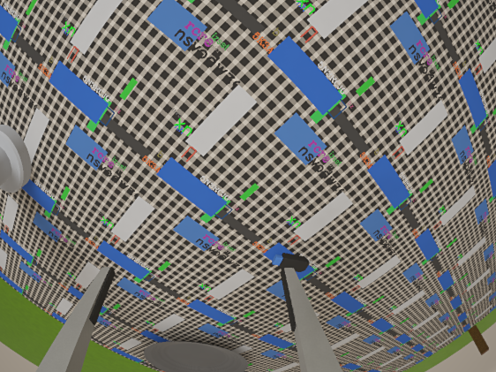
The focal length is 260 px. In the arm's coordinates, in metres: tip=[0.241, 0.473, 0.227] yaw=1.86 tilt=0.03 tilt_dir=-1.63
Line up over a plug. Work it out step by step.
Plug: at (290, 261)
Where the gripper would land: (213, 167)
Gap right in the picture ≈ 0.089 m
Gap up in the picture ≈ -0.126 m
Picture right, in the arm's axes = (cos(yaw), sin(yaw)) = (cos(1.86), sin(1.86)) = (-0.285, 0.958)
Picture up, in the arm's axes = (-sin(yaw), cos(yaw)) = (-0.958, -0.285)
Move = gap right × picture right + gap up × picture up = 0.089 × (-0.285, 0.958) + (-0.126) × (-0.958, -0.285) = (0.095, 0.121) m
New position = tip + move = (0.241, 0.473) + (0.095, 0.121) = (0.336, 0.594) m
Distance to move = √(0.095² + 0.121²) = 0.154 m
Lined up before the move (within 0.02 m)? 0.154 ≥ 0.02, so no
